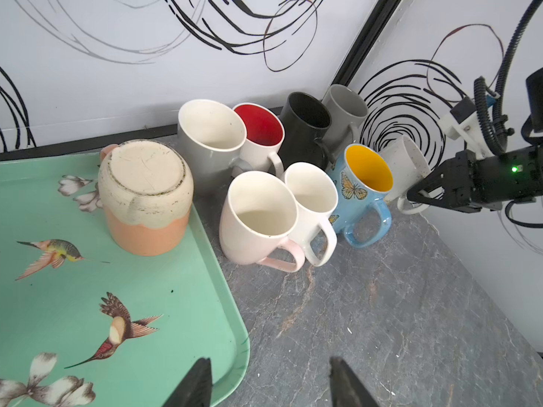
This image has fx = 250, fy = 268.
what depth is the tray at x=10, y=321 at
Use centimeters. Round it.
22cm from the camera.
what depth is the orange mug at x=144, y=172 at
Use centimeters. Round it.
24cm from the camera.
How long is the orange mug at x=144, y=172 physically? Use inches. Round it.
It's about 5in long.
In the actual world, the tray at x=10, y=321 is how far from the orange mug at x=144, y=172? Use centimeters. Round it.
Approximately 17cm.
